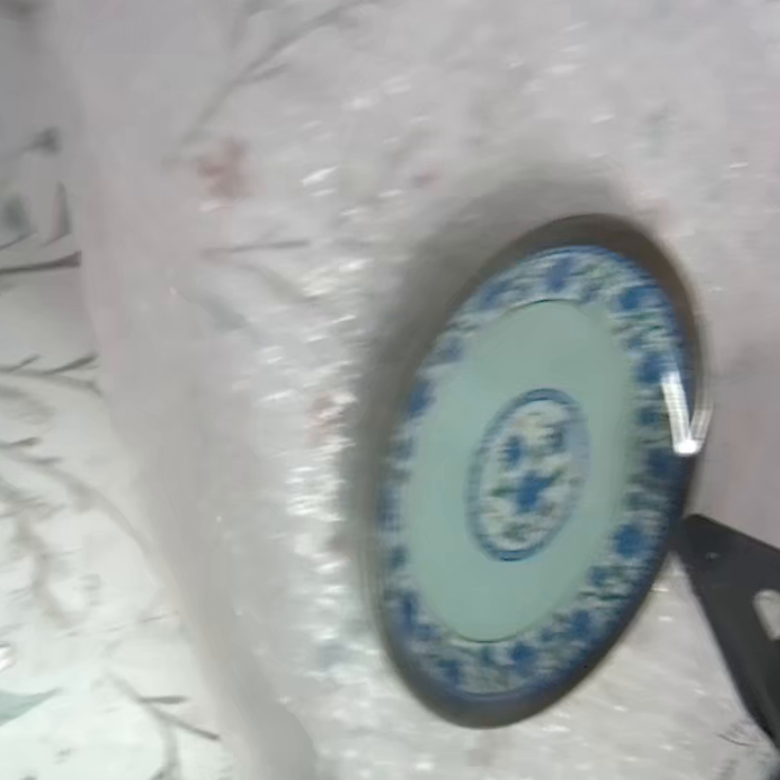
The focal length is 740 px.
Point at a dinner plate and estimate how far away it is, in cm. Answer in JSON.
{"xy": [532, 480], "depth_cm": 23.6}
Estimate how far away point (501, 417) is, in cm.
22.2
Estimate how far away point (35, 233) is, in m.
0.144
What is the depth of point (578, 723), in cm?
28.9
